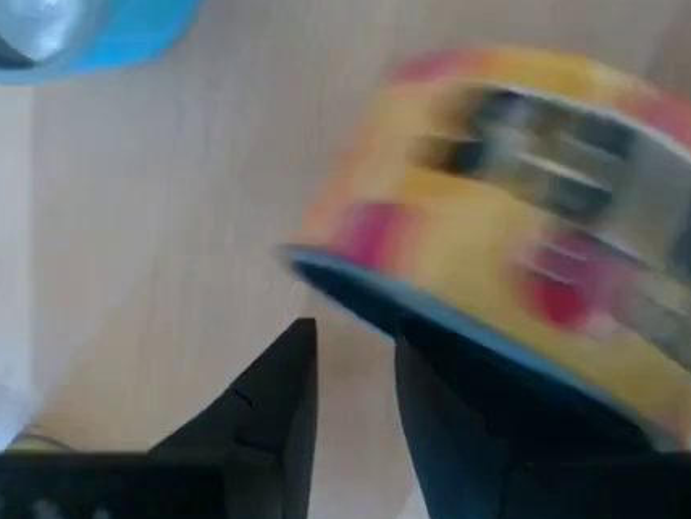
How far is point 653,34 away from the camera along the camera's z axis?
9.8 centimetres

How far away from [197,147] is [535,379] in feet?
0.32

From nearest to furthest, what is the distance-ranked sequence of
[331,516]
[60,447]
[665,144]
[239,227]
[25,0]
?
1. [665,144]
2. [25,0]
3. [239,227]
4. [331,516]
5. [60,447]

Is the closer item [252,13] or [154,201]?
[252,13]

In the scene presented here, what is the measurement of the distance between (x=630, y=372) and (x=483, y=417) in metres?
0.02

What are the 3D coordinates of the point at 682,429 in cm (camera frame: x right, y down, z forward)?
(4.1, 2.1, 6.8)

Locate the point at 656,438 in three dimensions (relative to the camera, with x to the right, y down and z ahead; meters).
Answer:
(0.038, 0.022, 0.067)

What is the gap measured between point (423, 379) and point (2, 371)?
185 millimetres

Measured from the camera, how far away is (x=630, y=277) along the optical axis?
0.07 metres

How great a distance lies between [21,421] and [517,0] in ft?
0.75

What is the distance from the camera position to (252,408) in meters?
0.07

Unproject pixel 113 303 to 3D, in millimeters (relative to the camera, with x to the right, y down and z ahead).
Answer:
(-75, 14, 163)

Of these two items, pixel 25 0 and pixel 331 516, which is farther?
pixel 331 516

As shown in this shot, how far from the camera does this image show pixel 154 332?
0.16 meters

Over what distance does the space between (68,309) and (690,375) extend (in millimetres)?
170

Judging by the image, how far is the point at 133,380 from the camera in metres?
0.17

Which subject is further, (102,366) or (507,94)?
(102,366)

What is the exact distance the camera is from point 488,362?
8.4 cm

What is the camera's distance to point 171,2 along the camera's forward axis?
0.354 ft

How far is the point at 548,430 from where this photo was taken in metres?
0.06

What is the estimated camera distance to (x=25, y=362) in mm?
189

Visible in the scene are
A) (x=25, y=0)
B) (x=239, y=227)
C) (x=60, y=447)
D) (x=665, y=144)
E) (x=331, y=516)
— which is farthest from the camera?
(x=60, y=447)
